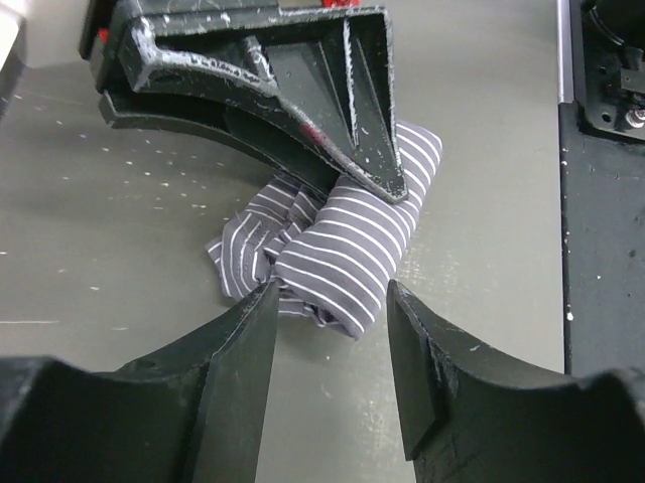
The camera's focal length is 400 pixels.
What is the distance between the camera and the surface at x=592, y=110?
Answer: Depth: 0.265 meters.
Depth order question: does the surface at x=477, y=133 come after the surface at x=44, y=106 going away from the camera? (Y/N)
Answer: Y
Depth estimate for the surface at x=187, y=62, please.
Answer: It's 0.110 meters away.
If I'm looking through this camera, how far away is the surface at x=512, y=335?
Answer: I'd say 0.215 meters.
How much distance separates the camera from the surface at x=546, y=243?
Answer: About 0.237 meters from the camera.
